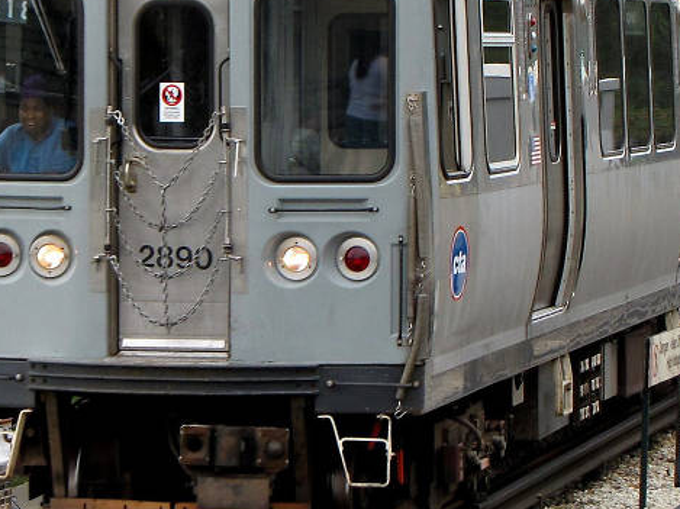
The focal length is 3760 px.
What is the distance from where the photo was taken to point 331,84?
54.8 ft

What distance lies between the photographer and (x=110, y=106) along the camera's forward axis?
1700 centimetres

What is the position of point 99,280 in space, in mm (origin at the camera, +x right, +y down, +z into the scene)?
(-1089, 118, 17005)

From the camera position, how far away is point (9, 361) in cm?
1726

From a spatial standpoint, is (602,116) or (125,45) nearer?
(125,45)

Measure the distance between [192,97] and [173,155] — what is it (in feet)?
0.91

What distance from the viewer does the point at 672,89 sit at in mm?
24594

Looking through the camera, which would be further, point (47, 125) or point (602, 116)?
point (602, 116)

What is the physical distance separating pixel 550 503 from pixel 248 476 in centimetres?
565

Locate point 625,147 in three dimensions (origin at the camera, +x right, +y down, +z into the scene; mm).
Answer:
(1716, -645, 22552)

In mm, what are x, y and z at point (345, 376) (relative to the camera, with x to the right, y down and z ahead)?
(26, 540, 16661)

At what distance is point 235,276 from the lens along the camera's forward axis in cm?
1677

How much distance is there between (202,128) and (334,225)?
86 centimetres

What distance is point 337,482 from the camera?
1760cm

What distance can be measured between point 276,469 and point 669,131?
26.5 ft

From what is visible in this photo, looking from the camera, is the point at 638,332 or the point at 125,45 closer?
the point at 125,45

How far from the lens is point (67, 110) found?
17218mm

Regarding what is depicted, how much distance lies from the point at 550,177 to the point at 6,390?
4159mm

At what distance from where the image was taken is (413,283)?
16454 mm

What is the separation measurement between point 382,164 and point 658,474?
26.2 ft

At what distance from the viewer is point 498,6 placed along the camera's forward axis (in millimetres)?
18597
